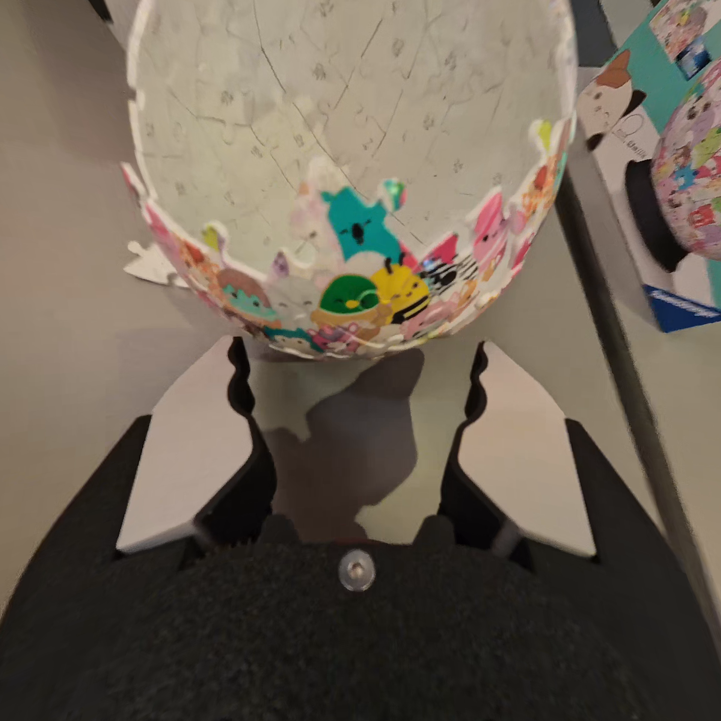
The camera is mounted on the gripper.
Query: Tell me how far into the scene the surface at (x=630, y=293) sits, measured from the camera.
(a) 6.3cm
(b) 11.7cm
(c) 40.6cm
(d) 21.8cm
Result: d
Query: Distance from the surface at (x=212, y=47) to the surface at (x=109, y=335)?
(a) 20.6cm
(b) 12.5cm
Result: b
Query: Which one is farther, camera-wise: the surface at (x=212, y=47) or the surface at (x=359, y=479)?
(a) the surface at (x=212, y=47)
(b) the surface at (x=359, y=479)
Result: b
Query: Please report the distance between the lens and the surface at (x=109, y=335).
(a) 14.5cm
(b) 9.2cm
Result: a
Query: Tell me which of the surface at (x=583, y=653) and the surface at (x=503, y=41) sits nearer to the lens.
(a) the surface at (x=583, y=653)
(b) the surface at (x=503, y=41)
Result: a
